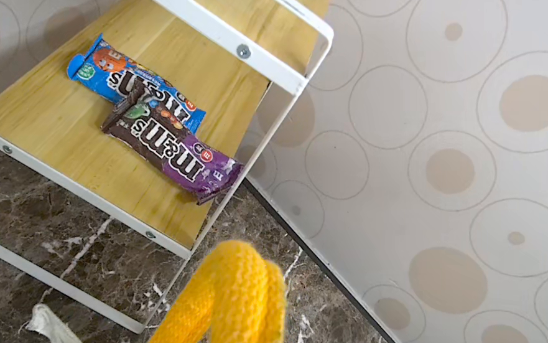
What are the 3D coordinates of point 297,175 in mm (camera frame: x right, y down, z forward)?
(36, 10, 701)

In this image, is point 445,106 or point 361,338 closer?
point 445,106

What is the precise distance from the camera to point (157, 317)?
0.459 metres

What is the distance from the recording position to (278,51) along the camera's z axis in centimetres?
24.4

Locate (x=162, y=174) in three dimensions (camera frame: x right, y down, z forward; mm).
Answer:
(-103, 4, 375)

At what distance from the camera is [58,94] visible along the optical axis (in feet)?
1.214

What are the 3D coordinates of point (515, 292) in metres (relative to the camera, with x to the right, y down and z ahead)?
(0.320, 0.154, 0.574)

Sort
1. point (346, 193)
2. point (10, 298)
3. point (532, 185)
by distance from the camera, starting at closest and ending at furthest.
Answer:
point (10, 298) < point (532, 185) < point (346, 193)

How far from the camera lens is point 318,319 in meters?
0.577

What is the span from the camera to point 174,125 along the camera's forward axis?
375 mm

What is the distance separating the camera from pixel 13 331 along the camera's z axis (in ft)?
1.226

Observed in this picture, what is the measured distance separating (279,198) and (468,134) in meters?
0.309

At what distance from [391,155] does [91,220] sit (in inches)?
16.14

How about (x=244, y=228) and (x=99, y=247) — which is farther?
(x=244, y=228)

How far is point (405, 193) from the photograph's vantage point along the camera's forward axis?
0.614 m

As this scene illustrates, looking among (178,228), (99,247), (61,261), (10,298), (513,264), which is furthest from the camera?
(513,264)

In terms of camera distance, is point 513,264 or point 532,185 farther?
point 513,264

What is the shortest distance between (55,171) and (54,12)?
0.889 feet

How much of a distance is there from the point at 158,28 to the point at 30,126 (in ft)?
0.723

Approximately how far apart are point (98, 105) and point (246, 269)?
1.089 ft

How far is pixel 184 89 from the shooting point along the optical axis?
46.4 cm

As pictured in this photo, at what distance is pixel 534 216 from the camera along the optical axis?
1.757ft

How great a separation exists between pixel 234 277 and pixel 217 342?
0.016 m
